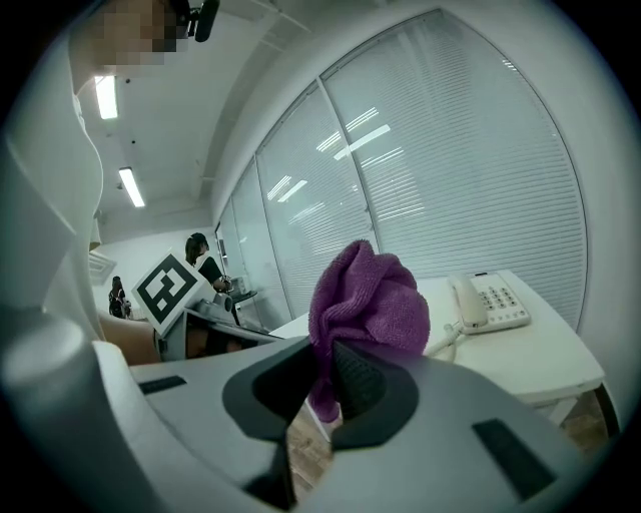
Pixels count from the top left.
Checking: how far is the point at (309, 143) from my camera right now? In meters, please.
1.001 m
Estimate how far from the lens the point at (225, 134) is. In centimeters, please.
198.2 cm
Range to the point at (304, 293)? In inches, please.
53.4 in
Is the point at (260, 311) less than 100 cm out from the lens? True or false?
false
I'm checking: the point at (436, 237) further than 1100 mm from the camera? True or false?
false
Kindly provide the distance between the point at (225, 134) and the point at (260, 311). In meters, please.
3.148 m
